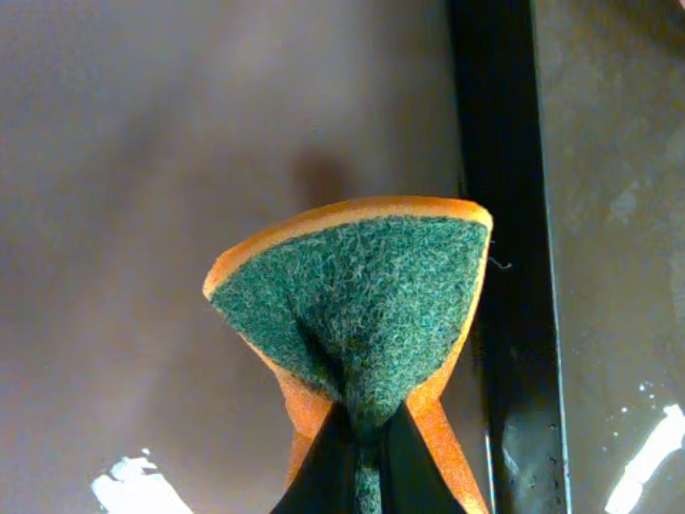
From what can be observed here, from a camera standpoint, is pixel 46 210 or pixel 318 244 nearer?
pixel 318 244

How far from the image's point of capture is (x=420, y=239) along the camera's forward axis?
8.4 centimetres

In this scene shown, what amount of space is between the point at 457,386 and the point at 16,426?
0.13m

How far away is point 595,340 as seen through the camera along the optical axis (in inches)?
5.59

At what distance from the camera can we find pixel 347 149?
5.19 inches

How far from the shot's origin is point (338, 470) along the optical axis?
65 millimetres

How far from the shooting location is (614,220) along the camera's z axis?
0.14m

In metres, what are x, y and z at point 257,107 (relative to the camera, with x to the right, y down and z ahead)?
(-0.023, -0.041, 0.130)

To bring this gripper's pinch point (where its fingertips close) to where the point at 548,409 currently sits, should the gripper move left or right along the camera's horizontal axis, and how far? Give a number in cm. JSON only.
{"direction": "right", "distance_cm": 4.4}

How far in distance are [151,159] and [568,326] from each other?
133 millimetres

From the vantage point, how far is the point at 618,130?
0.443 feet

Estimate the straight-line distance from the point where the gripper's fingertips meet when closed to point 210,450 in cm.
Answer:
6.8

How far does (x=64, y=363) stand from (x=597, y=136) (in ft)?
0.56

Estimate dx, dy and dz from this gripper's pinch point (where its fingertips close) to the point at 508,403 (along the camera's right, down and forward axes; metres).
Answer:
(0.041, 0.007, 0.032)

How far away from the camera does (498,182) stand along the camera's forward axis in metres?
0.12

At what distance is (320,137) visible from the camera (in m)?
0.13

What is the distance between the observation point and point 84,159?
13.1 centimetres

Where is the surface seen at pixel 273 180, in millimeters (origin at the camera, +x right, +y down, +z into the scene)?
(-19, -22, 132)

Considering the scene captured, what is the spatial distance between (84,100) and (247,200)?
0.05m

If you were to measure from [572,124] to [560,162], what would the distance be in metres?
0.01

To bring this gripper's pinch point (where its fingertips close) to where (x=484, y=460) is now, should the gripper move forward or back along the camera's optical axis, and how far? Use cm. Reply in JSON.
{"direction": "forward", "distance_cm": 4.6}

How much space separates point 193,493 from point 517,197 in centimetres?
12.6

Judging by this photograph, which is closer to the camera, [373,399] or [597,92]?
[373,399]

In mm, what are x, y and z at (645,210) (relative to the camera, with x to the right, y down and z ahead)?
(95, -15, 138)

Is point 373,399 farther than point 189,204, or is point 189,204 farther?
point 189,204
